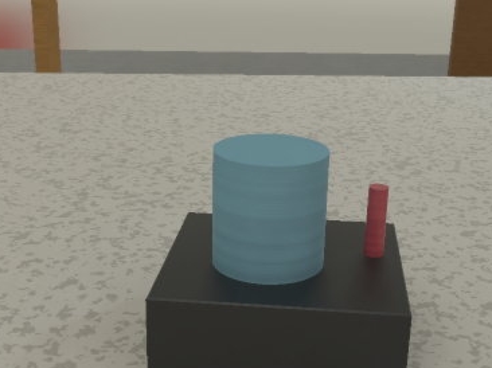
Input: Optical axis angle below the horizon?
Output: 19°.
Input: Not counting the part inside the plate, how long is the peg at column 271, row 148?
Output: 37 mm.
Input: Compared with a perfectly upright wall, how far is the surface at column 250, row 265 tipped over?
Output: 0°.
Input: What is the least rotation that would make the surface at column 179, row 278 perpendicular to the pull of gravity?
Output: 0°.
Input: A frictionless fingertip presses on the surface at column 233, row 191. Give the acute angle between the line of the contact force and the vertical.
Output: 90°.
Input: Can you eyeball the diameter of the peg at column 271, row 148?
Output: 35 mm.
